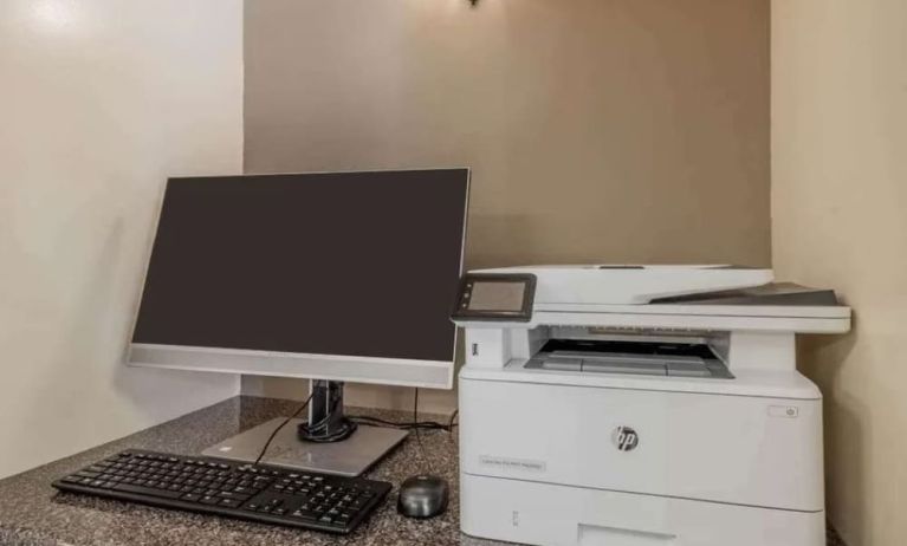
Determine the length of the black keyboard @ [231, 491]. Tell me briefly.
Physically, the black keyboard @ [231, 491] is about 0.397 metres in length.
Can I get the width of the computer monitor @ [309, 280]? Tell me briefly.
In reality, the computer monitor @ [309, 280] is 0.475 metres wide.
Between the computer monitor @ [309, 280] and the black keyboard @ [231, 491], what's the distance? Reply in plain English.
Straight-line distance, the computer monitor @ [309, 280] to the black keyboard @ [231, 491]: 0.318 metres.
Give me the depth of the printer output tray @ [629, 358]. Answer in a sentence.
As far as I can tell, the printer output tray @ [629, 358] is 0.784 metres from the camera.
Between the monitor stand @ [313, 439] and the black keyboard @ [231, 491], which is further from where the shot was taken? Answer in a sentence.
Between the monitor stand @ [313, 439] and the black keyboard @ [231, 491], the one that lies farther from the camera is the monitor stand.
